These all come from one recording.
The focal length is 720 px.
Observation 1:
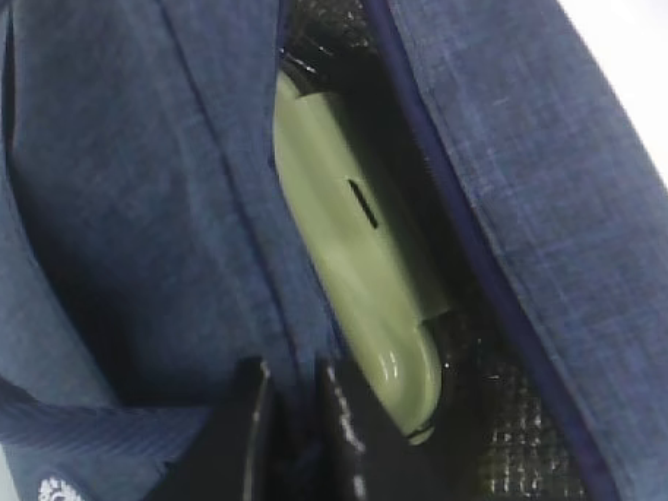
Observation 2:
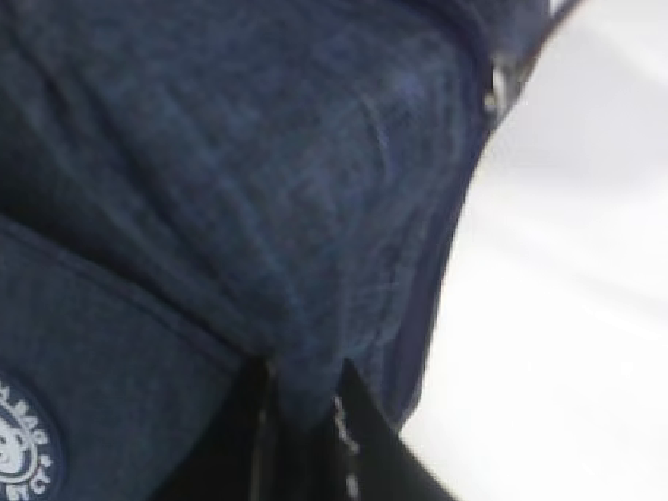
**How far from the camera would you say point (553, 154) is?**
Approximately 28.8 cm.

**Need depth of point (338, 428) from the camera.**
Approximately 9.2 cm.

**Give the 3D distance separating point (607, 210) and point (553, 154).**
Approximately 2.9 cm.

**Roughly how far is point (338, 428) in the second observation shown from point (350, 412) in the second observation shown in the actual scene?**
Approximately 0.4 cm.

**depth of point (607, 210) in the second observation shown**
Approximately 28.4 cm.

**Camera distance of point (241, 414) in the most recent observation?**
Approximately 9.6 cm.

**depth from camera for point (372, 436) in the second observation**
Approximately 9.3 cm.

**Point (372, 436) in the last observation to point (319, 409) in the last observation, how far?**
Approximately 0.8 cm.

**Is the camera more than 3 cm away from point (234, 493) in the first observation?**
Yes.

